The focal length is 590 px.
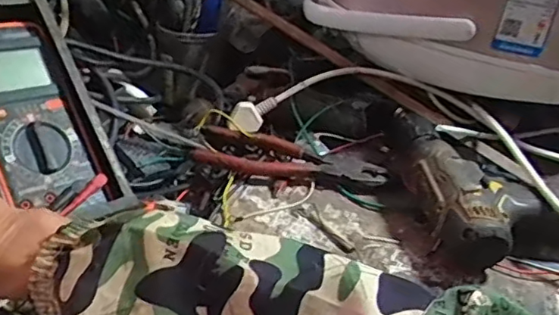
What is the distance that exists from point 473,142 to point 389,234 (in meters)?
0.150

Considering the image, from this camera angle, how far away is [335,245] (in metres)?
0.498

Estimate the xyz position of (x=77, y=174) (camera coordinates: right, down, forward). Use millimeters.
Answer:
(-165, 14, 486)

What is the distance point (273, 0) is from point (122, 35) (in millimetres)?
200

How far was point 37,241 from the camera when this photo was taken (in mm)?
379

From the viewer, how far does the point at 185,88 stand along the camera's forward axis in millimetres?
710

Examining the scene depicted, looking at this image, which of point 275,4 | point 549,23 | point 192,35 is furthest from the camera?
point 275,4

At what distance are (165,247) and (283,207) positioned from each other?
0.191 metres

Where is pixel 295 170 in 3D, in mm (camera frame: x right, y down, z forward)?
(15, 13, 564)

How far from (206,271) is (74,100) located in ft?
0.746

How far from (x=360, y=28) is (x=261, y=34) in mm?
158

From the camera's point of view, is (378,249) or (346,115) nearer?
(378,249)

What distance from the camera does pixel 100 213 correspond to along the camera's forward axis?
0.472m

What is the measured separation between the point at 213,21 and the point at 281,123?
0.150 m

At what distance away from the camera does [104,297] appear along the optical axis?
13.69 inches

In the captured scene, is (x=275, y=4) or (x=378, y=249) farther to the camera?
(x=275, y=4)

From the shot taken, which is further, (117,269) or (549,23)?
(549,23)

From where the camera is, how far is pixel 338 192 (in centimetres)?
56.5

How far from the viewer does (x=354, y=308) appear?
0.350 meters

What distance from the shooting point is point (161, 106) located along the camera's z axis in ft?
2.252

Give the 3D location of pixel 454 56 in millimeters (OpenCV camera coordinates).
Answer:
(171, -99, 582)

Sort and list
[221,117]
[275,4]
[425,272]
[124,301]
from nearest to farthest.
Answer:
[124,301], [425,272], [221,117], [275,4]

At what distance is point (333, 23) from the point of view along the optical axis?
63.1 cm
